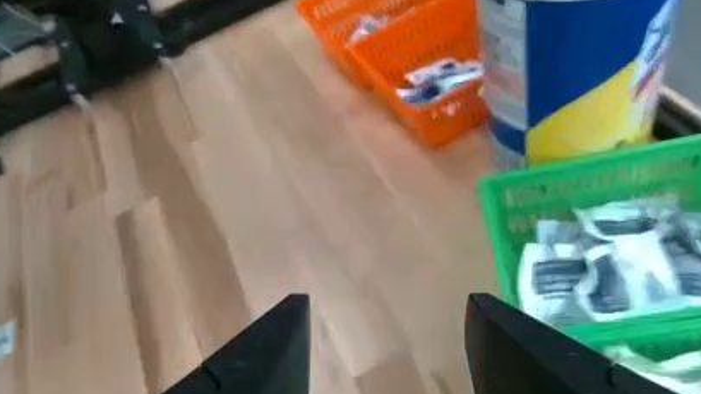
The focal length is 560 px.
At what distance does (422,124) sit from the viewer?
431mm

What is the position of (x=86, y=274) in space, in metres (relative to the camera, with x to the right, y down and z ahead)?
(-0.223, 0.066, 0.459)

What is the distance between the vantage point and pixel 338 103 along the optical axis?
0.52 meters

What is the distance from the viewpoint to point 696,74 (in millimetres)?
1678

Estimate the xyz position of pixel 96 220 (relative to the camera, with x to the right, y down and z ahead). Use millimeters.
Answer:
(-232, 21, 501)

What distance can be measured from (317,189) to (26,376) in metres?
0.27

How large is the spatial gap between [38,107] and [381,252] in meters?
0.47

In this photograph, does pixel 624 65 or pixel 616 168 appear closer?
pixel 624 65

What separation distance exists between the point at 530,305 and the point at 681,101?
0.717 ft

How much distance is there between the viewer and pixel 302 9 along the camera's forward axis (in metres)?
0.55

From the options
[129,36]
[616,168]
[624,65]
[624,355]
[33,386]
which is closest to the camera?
[624,355]

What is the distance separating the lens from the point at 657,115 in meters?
0.40

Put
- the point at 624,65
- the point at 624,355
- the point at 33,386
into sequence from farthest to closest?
the point at 33,386, the point at 624,65, the point at 624,355

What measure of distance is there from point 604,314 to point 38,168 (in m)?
0.55

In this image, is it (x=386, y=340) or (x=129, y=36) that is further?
(x=129, y=36)

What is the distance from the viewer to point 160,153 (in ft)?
1.78

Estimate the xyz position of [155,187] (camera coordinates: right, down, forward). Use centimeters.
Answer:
(-18.1, -0.9, 51.0)

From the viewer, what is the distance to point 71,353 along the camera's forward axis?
409mm

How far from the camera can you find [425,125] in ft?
1.42

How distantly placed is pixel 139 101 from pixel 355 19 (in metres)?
0.25

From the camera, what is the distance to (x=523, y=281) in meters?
0.31

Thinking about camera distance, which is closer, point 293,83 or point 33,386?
point 33,386

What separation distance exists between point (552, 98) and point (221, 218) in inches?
10.88
